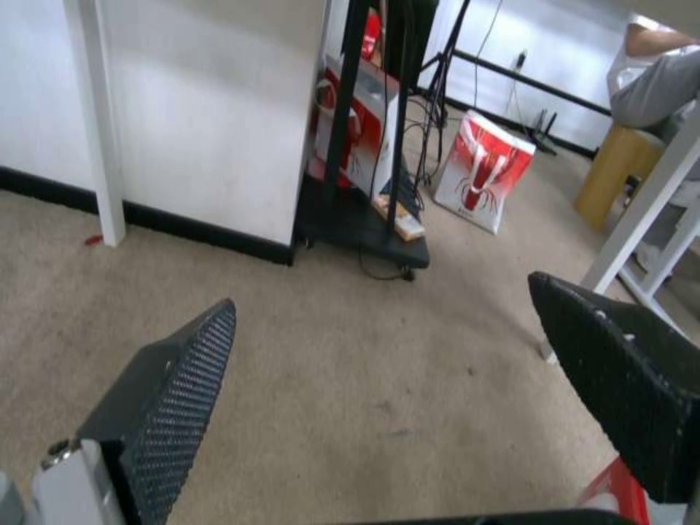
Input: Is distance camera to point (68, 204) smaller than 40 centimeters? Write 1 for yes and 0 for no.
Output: 0
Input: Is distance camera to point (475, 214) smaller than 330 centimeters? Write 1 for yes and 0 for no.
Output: 1
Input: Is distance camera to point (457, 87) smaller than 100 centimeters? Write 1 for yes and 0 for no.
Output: 0
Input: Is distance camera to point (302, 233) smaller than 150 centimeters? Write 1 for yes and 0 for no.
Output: 1
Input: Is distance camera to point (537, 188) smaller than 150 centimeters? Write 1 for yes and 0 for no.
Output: 0
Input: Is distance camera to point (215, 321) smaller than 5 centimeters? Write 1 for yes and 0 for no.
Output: 0
